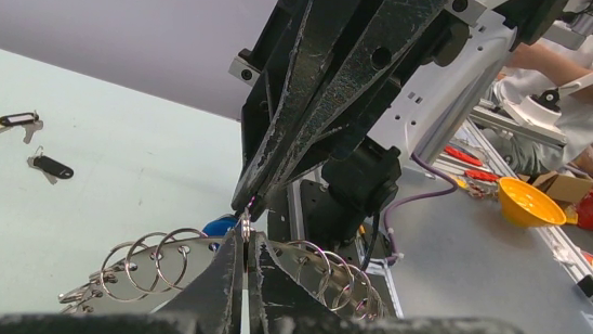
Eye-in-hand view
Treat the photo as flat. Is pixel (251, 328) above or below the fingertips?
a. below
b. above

a.

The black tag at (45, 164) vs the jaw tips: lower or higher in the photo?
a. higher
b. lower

a.

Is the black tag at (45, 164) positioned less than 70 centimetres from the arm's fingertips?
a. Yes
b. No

a.

